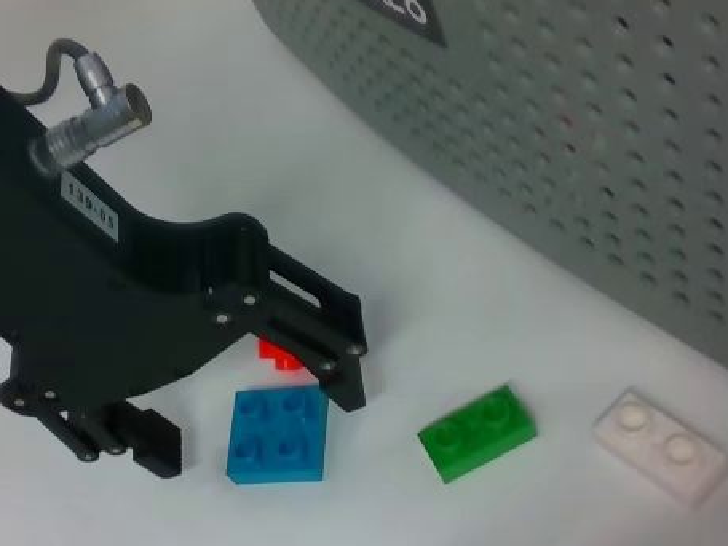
What's the as-the-crow-flies distance from the blue block at pixel (280, 425) to the white block at pixel (634, 430) (cm)?
Answer:
10.7 cm
Find the true width of the blue block at pixel (280, 425). Give it in cm.
Answer:
3.2 cm
What's farther from the viewpoint: the white block at pixel (634, 430) or the blue block at pixel (280, 425)?
Answer:
The blue block
